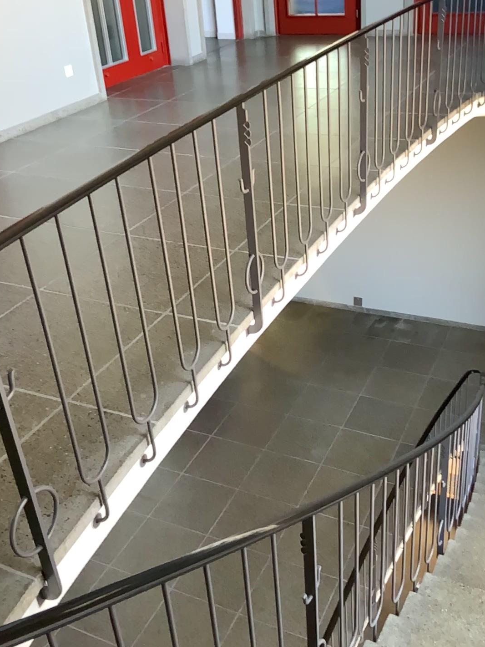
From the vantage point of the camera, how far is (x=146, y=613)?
1.70 metres

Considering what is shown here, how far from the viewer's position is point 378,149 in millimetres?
4417

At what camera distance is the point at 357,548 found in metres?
2.76

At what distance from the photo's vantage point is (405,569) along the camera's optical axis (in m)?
3.52

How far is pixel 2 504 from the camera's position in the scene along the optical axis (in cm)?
216

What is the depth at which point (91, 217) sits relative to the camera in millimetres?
2143

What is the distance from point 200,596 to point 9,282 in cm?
190

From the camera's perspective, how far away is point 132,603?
5.54 feet

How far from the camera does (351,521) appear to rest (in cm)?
264

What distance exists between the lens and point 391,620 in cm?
328

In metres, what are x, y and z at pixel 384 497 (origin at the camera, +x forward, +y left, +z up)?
(3.09, -0.60, -0.74)

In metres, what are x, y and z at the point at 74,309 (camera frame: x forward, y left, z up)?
(1.89, 0.43, 0.04)

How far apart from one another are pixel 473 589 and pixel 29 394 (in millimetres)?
2608

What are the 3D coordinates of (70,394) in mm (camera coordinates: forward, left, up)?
(2492, 581, -241)
